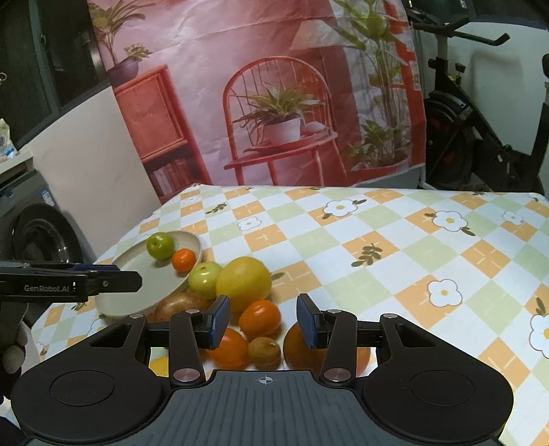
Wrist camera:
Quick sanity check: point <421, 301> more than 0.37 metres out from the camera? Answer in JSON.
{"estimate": false}
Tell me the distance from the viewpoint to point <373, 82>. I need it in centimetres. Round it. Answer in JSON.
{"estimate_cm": 84}
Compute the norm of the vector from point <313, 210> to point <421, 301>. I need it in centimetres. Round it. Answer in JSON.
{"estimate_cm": 25}
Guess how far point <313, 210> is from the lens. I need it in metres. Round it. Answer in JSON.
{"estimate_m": 0.42}
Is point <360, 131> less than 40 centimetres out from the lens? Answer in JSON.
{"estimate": false}
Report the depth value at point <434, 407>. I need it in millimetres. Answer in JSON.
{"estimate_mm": 37}
